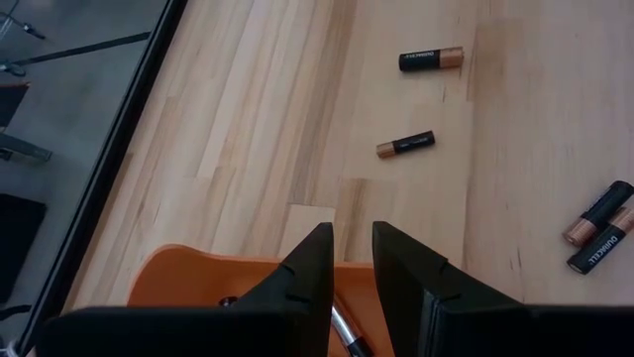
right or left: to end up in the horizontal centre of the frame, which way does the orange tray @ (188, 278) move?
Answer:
right
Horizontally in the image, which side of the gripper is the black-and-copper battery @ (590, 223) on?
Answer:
right
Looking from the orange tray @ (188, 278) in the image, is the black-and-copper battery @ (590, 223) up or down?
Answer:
up
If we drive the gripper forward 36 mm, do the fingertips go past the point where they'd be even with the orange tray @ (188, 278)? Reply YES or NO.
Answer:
NO
